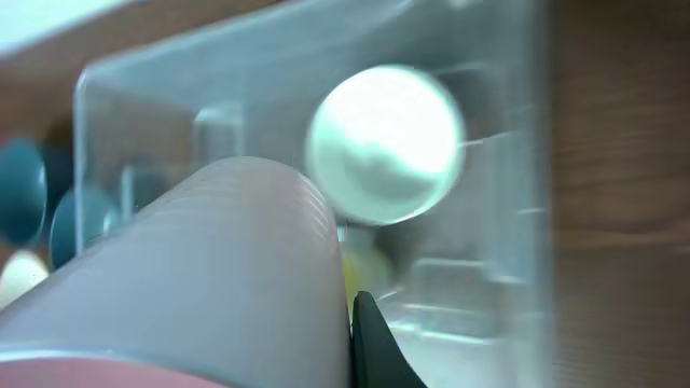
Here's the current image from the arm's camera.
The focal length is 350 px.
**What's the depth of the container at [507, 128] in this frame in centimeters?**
29.6

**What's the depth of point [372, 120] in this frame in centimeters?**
27.3

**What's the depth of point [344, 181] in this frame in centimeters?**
29.5

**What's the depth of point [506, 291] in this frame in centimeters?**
29.6

